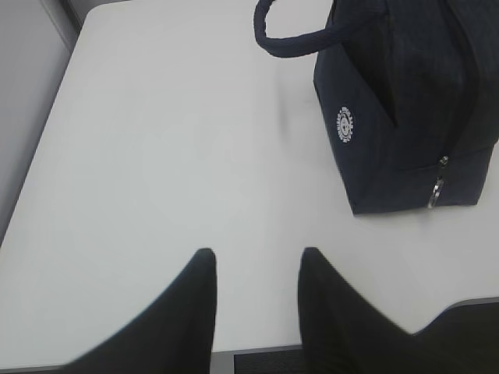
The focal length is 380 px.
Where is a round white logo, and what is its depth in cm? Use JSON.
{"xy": [344, 121], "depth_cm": 38.2}
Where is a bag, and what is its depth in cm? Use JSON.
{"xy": [406, 75], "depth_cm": 27.1}
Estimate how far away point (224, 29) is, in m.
0.62
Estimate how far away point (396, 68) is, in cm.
27.2
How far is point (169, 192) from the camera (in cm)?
44.3
